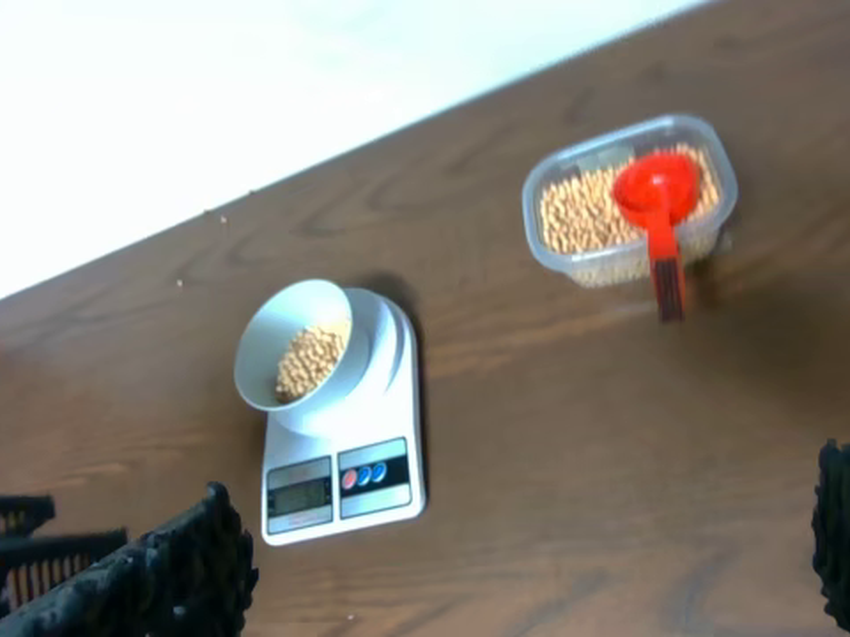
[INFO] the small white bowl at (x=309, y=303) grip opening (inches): 4.6
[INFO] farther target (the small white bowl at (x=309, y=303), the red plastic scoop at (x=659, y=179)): small white bowl
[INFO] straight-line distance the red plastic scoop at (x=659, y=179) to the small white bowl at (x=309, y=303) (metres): 0.322
